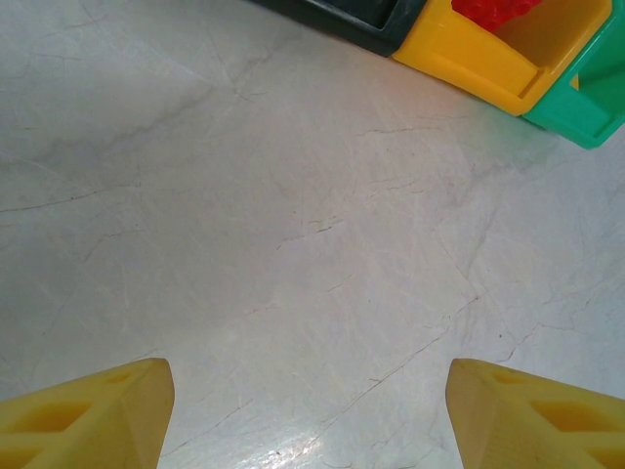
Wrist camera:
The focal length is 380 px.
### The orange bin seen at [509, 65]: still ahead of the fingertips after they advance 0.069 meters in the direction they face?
Yes

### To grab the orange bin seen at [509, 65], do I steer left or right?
right

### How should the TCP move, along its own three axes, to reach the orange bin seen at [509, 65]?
0.113 meters right, 0.065 meters up, 0.164 meters forward

